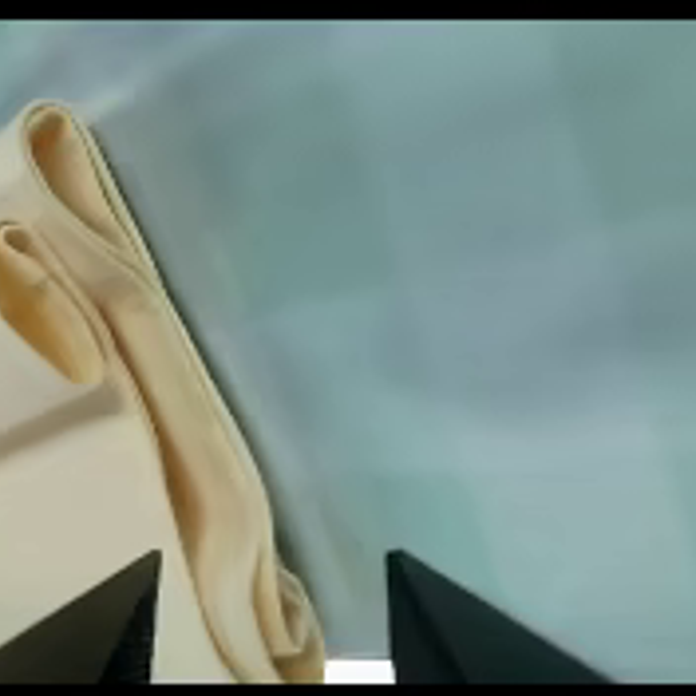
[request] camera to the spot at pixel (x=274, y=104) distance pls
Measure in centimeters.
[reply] Roughly 18.9 centimeters.
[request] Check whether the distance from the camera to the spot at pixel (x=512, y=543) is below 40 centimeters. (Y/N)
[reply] Y
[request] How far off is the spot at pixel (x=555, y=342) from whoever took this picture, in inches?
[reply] That's 7.0 inches.
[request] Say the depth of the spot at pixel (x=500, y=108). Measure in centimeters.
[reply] The spot at pixel (x=500, y=108) sits about 16.7 centimeters away.
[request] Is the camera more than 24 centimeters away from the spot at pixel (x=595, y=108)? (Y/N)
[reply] N
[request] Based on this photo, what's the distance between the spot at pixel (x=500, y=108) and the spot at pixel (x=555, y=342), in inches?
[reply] I get 1.8 inches.
